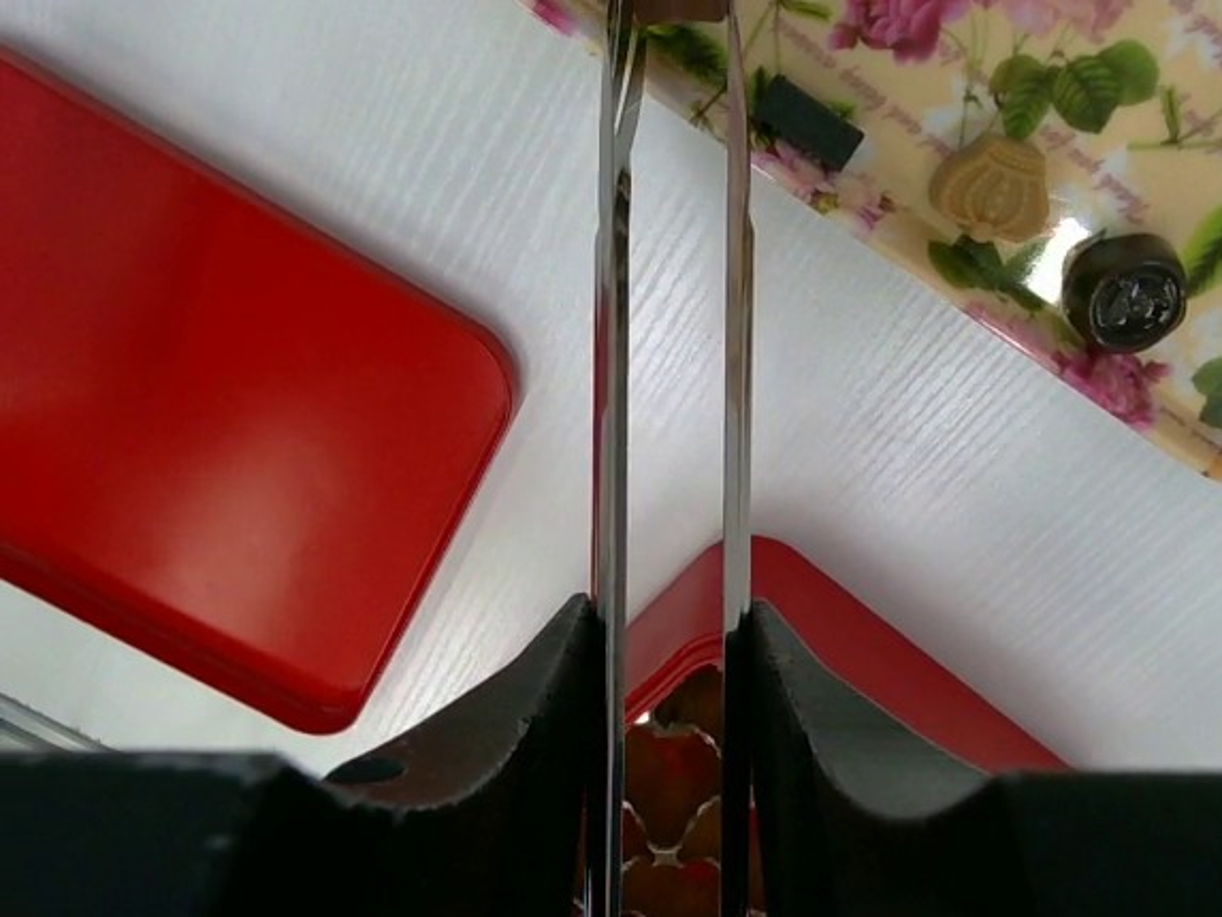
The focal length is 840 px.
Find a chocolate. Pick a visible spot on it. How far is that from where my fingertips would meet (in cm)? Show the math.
Where the fingertips would meet: at (669, 612), depth ≈ 14.9 cm
Chocolate: at (988, 186), depth ≈ 19.5 cm
Ahead = object depth - fingertip depth = 19.5 - 14.9 = 4.6 cm
Right of the fingertips ≈ 7.4 cm
Down from the fingertips ≈ -9.4 cm
Total distance = √(ahead² + right² + down²) = √(4.6² + 7.4² + (-9.4)²) = 12.8 cm
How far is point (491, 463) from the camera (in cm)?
26.8
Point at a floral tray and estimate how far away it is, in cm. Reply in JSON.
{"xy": [1191, 122], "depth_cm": 19.5}
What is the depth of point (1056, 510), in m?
0.250
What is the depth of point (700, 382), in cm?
24.6
